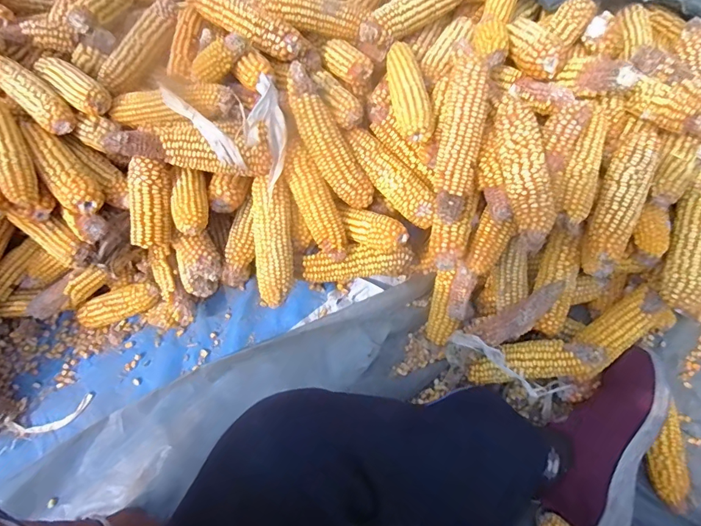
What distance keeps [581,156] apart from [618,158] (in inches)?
2.06

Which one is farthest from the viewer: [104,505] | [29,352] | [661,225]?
[29,352]

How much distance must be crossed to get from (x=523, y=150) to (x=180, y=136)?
40.0 centimetres

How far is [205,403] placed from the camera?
636 millimetres

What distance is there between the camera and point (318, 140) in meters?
0.56

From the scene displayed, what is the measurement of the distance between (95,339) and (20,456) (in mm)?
176

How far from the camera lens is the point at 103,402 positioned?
63.6 cm

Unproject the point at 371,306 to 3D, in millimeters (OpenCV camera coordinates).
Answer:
(31, 64, 641)

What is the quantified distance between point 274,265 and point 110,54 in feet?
1.26

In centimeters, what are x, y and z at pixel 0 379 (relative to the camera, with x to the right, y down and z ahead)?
(-50.2, 16.7, 63.7)

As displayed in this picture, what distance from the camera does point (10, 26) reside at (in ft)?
2.02

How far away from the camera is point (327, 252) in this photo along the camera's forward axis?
592mm

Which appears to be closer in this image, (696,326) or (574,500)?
(574,500)

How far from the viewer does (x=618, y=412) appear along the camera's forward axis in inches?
22.44

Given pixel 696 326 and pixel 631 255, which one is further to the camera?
pixel 696 326

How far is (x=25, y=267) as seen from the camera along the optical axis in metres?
0.63

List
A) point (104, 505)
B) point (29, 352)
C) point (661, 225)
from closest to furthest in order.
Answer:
1. point (661, 225)
2. point (104, 505)
3. point (29, 352)

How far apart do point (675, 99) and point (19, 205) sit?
0.80 m

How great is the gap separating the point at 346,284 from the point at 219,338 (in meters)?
0.21

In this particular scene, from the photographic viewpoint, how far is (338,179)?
0.57 meters

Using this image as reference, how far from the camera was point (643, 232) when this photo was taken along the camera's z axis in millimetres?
547

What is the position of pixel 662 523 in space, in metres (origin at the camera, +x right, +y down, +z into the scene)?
(0.435, 0.363, 0.609)
